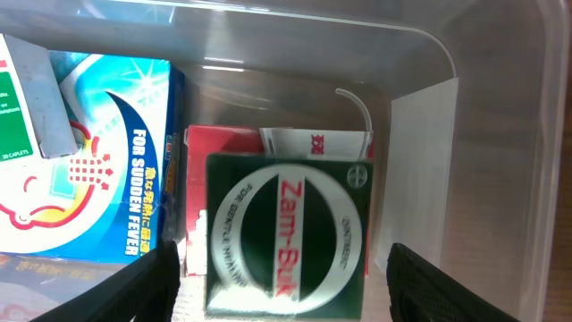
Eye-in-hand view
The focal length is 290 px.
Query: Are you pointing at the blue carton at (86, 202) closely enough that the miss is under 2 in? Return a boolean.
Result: false
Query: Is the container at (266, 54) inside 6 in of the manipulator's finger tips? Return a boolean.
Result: true
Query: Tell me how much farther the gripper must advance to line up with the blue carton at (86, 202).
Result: 1.9 in
